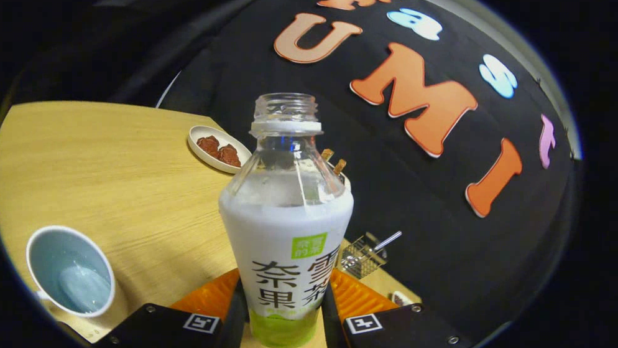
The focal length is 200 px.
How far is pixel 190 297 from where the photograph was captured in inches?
3.06

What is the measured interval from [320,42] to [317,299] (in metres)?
0.772

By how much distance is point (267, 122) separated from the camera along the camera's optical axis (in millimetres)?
79

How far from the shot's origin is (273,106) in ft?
0.266

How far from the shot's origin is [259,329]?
0.102m

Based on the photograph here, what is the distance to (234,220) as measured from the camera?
0.072 meters

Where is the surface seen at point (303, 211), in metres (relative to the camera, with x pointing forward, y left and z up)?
(0.070, 0.002, -0.015)

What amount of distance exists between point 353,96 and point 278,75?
275mm

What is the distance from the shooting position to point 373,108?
1.768 feet

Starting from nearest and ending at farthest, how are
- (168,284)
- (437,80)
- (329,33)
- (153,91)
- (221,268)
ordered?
(168,284)
(221,268)
(437,80)
(329,33)
(153,91)

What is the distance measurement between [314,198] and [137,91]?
3.193 feet

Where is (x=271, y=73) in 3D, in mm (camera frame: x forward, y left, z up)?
(631, 121, 408)

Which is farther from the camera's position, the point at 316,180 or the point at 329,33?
the point at 329,33

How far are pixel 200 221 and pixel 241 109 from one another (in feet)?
1.801

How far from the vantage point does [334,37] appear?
0.556m

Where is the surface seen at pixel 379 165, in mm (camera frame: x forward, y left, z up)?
(547, -198, 29)

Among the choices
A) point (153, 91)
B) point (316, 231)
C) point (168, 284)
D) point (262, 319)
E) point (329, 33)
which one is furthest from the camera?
point (153, 91)

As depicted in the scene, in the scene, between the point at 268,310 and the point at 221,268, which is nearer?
the point at 268,310

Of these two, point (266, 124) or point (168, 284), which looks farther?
point (168, 284)

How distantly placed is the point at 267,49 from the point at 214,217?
70.9 cm

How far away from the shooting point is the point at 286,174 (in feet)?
0.254

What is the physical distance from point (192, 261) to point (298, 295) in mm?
187

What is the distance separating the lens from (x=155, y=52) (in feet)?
1.643
